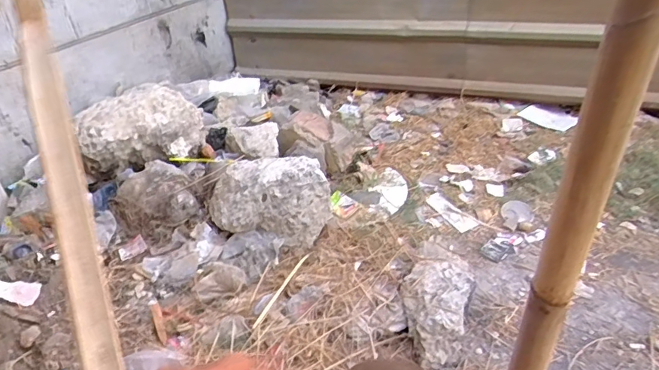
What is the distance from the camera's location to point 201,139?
1.504 m

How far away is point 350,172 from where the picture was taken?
1.507 m

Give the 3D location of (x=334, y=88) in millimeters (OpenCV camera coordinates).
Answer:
(23, -449, 2048)

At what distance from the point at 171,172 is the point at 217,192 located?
0.175 m

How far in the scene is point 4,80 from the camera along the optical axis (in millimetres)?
1393

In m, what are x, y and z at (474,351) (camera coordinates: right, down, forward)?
(0.321, 0.370, 0.979)

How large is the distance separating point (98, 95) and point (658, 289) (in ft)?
6.037

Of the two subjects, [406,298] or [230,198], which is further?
[230,198]

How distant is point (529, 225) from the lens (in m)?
1.276

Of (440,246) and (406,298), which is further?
(440,246)

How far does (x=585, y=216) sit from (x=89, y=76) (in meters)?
1.671

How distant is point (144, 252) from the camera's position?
1.256 m

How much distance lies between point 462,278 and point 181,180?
2.809ft

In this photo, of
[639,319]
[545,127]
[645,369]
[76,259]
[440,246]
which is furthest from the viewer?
[545,127]

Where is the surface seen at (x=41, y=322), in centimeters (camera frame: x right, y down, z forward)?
(-68.9, 33.1, 105.7)

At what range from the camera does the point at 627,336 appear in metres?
0.976

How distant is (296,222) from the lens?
1.212 metres

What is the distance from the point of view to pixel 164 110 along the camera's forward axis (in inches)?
55.99

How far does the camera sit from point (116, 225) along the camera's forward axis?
51.78 inches

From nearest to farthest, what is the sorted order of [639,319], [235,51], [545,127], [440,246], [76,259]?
[76,259] < [639,319] < [440,246] < [545,127] < [235,51]

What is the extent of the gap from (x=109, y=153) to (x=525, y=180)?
1.315 meters

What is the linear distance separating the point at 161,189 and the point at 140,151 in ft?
0.617

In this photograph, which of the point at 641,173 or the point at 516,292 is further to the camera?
the point at 641,173
